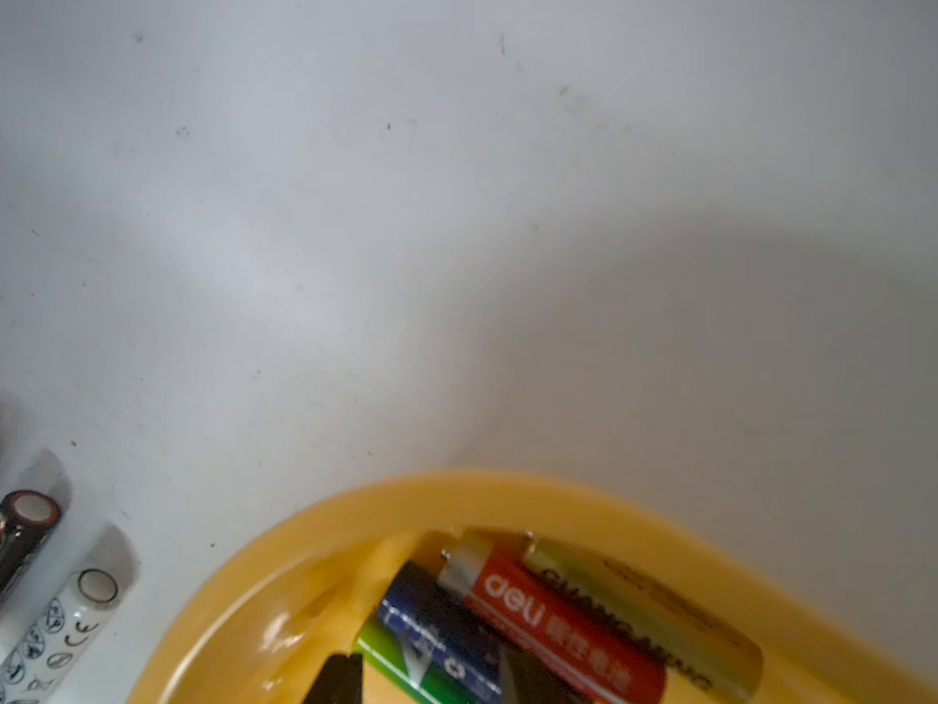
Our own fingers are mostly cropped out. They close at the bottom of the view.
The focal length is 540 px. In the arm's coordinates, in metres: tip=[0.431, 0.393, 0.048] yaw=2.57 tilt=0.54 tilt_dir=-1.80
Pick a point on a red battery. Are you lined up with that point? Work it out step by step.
Red battery: at (544, 623)
Going straight down, the gripper lands at: (438, 644)
Offset right in the picture ≈ 0.021 m
Offset up in the picture ≈ 0.005 m
Picture right, in the arm's axes = (cos(yaw), sin(yaw)) = (cos(2.57), sin(2.57)) = (-0.841, 0.541)
Picture up, in the arm's axes = (-sin(yaw), cos(yaw)) = (-0.541, -0.841)
Move = offset right × picture right + offset up × picture up = 0.021 × (-0.841, 0.541) + 0.005 × (-0.541, -0.841) = (-0.020, 0.007) m
Target = tip + move = (0.431, 0.393) + (-0.020, 0.007) = (0.411, 0.400) m
Distance to move = √((-0.020)² + 0.007²) = 0.021 m
Lined up (within 0.02 m)? 0.021 ≥ 0.02, so no
